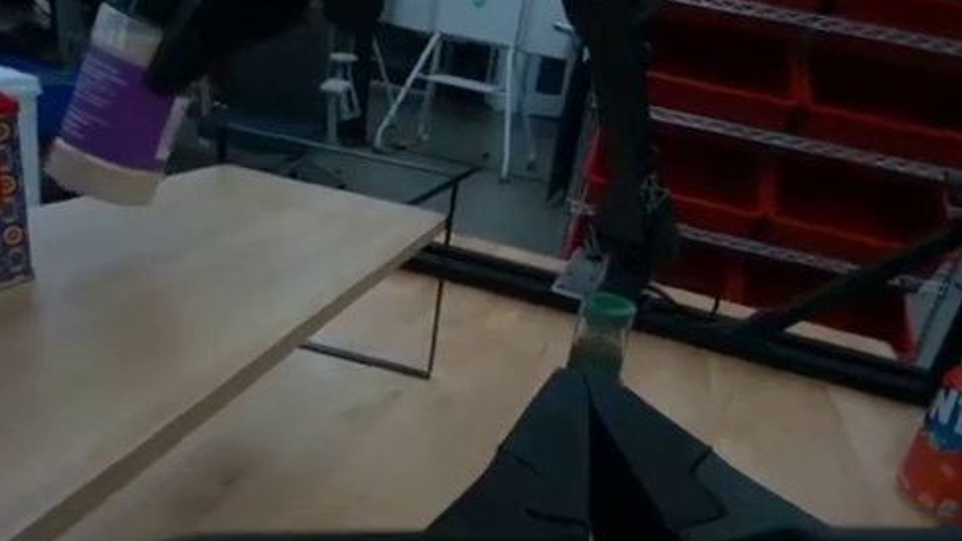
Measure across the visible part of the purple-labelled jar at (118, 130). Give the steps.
Real span ≈ 8.9 cm
Opposite edges: (97, 196), (154, 23)
Span in pixels = √((154 - 97)² + (196 - 23)²) = 182 px
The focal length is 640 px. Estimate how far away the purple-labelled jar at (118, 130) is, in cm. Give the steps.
Distance from the camera = focal length × real span / span in pixels = 640 × 8.9 / 182 = 31.3 cm
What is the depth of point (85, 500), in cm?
18.7
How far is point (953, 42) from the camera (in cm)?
170.0
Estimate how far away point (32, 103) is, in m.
2.289
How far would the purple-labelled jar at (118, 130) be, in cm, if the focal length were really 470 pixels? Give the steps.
Distance from the camera = focal length × real span / span in pixels = 470 × 8.9 / 182 = 23.0 cm
